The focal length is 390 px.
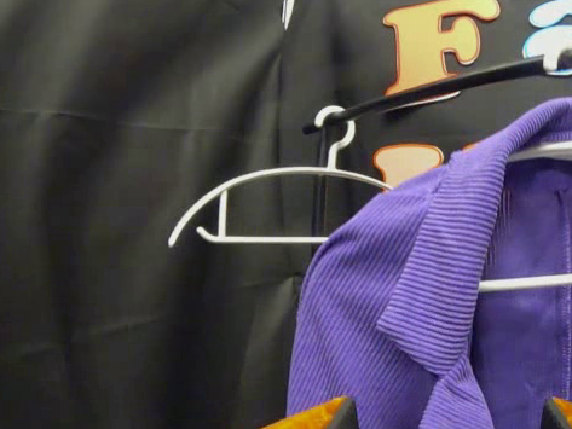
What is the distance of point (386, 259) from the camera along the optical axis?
0.211 m

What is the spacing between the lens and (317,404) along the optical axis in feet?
0.753

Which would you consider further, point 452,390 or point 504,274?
point 504,274

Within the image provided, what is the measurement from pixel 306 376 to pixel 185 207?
22.76 inches

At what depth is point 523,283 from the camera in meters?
0.198

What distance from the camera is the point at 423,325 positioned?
0.583 ft

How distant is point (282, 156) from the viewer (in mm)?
956

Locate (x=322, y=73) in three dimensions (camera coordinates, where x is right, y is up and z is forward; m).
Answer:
(0.064, 0.393, 0.907)

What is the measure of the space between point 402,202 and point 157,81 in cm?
67.7

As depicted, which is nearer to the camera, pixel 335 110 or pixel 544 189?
pixel 544 189

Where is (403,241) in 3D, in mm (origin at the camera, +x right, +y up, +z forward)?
(64, -17, 204)

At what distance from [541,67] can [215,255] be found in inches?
28.04

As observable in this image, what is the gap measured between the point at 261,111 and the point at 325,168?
524mm

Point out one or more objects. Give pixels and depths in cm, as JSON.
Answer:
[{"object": "purple ribbed-fabric jacket", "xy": [529, 349], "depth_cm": 21.0}]

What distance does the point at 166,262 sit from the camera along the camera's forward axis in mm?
713

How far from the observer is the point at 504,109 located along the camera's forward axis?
0.607m

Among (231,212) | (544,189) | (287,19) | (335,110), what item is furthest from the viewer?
(287,19)

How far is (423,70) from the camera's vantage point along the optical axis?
0.722 m
